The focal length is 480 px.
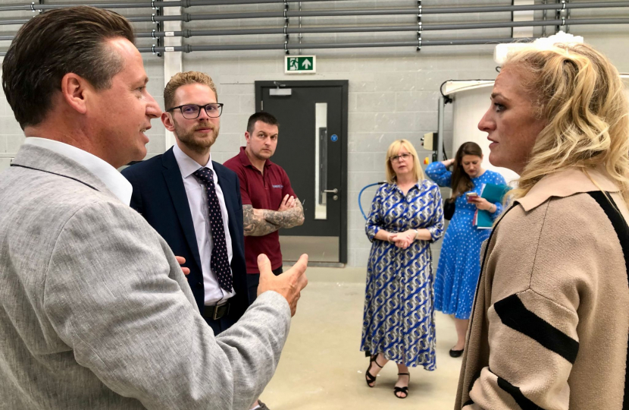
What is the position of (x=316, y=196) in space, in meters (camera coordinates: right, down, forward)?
(0.02, -0.10, 5.48)

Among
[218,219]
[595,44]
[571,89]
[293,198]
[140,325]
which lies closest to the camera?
[140,325]

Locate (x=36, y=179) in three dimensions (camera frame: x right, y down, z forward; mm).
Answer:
(-441, -40, 759)

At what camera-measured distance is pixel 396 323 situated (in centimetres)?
297

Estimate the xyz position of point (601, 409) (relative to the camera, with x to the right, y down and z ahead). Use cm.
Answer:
(53, 38, 88)

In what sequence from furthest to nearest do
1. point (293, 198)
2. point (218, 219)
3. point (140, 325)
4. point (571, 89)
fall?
1. point (293, 198)
2. point (218, 219)
3. point (571, 89)
4. point (140, 325)

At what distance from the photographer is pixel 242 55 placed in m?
5.40

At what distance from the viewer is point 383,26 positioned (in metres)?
5.20

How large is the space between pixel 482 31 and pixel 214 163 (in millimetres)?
4185

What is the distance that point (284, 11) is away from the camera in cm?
516

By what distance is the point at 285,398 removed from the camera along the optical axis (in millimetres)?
2891

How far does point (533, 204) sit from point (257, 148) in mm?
2279

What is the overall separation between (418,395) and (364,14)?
12.6 feet

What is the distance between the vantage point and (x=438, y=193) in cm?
309

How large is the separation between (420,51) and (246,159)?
9.98 ft

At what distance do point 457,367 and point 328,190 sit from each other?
8.59 ft

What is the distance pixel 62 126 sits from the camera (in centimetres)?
85

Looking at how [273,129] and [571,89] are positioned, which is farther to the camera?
[273,129]

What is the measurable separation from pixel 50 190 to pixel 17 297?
165mm

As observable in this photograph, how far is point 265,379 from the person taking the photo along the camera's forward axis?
843mm

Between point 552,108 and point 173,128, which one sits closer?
point 552,108

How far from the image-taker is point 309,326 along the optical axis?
4.12 m

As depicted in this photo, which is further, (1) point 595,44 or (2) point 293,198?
(1) point 595,44
